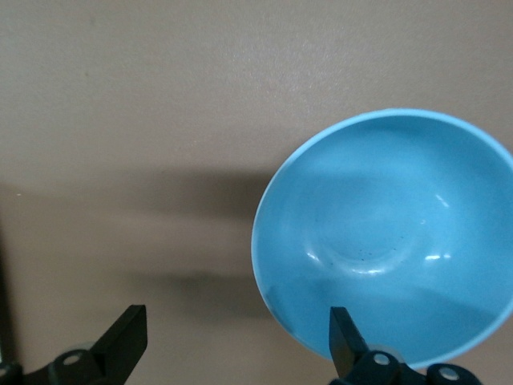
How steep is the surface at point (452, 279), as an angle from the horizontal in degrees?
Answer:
53°.
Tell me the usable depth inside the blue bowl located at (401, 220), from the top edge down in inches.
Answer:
1.8 inches.
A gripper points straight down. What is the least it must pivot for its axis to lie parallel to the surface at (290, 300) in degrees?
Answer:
33°.
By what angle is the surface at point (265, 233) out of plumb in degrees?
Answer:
31°.
